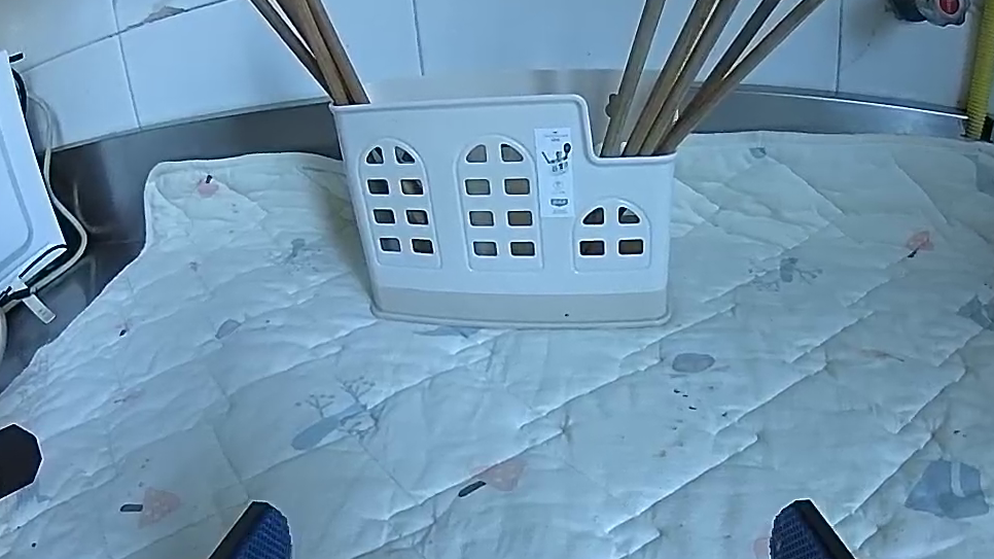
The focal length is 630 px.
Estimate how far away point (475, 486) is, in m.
0.28
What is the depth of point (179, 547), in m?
0.25
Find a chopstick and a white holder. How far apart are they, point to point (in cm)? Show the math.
Chopstick: pixel (684, 78), depth ≈ 28.0 cm
White holder: pixel (490, 212), depth ≈ 35.1 cm
Difference across the image ≈ 11.0 cm
Depth difference = 35.1 - 28.0 = 7.1 cm
Distance = √(difference across the image² + depth difference²) = √(11.0² + 7.1²) = 13.1 cm
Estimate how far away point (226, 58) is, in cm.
49.6
